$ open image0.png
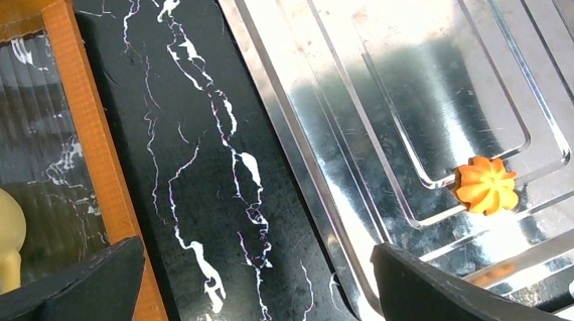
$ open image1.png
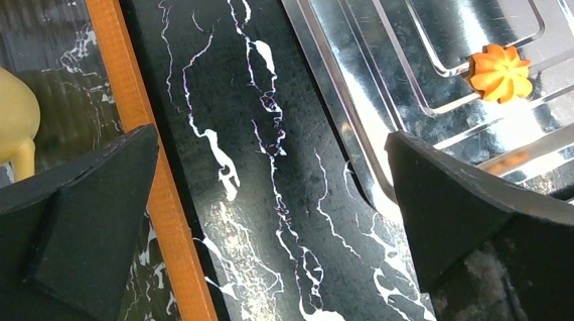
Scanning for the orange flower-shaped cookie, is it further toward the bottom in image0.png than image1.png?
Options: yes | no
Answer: yes
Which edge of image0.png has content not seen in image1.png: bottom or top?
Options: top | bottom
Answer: top
